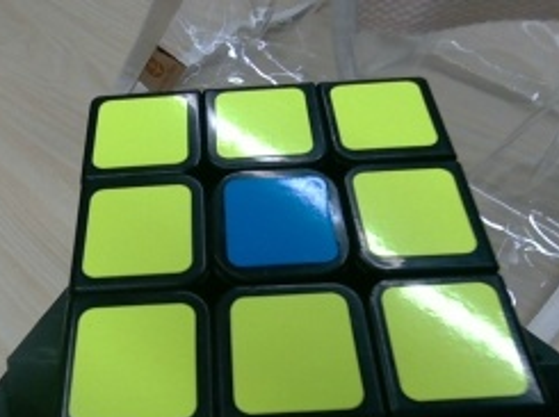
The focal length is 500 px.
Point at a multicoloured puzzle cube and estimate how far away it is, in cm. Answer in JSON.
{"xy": [297, 358], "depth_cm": 5.4}
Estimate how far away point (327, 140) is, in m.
0.066
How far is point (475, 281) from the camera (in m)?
0.057
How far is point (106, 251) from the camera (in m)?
0.061
